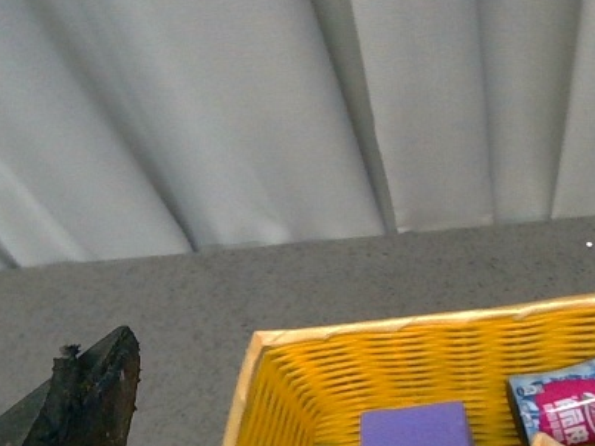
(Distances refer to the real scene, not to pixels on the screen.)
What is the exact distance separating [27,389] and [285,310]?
234 mm

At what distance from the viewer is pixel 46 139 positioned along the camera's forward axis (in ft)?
1.534

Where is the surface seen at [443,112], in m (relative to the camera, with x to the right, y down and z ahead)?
(0.097, -0.072, 0.387)

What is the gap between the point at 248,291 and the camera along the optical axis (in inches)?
20.04

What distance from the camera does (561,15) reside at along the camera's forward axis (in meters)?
0.347

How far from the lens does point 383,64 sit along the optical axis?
35.4 centimetres

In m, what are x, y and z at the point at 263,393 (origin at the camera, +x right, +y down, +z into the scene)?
(-0.022, 0.111, 0.380)

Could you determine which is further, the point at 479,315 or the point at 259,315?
the point at 259,315

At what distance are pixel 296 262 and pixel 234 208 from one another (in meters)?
0.074

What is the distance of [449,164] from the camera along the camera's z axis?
42.6 centimetres

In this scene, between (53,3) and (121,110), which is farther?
(121,110)

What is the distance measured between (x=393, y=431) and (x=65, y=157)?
333 millimetres

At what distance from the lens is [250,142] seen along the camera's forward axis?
0.450m

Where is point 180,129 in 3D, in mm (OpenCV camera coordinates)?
(-92, -74, 476)

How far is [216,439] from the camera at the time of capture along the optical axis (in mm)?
422

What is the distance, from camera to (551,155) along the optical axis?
425mm

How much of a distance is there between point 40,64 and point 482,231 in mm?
356

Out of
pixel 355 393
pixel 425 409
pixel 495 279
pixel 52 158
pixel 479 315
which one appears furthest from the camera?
pixel 52 158

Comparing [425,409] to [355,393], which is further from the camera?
[355,393]

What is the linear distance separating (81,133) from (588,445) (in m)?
0.405

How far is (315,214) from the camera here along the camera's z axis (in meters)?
0.499

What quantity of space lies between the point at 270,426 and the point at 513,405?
149mm

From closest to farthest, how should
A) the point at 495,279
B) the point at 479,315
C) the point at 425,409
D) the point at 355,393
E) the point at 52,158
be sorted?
the point at 425,409, the point at 479,315, the point at 355,393, the point at 495,279, the point at 52,158
